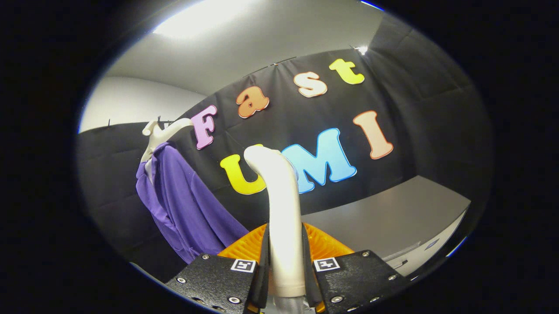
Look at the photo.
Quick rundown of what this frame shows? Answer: A fisheye view of a gripper with a pale curved tube-like piece between its jaws, a purple cloth hanging on the left, and colourful letters on a black backdrop.
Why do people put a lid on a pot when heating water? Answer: It traps heat and steam, so the water boils faster.
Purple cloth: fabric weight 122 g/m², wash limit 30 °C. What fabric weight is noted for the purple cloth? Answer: The noted fabric weight is 122 g/m².
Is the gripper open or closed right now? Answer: It looks closed around a pale, curved piece.
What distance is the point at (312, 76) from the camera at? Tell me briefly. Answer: The depth is 75.5 cm.
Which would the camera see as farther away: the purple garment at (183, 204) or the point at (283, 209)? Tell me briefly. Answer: The purple garment, I'd say.
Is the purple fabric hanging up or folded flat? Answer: It's hanging up.
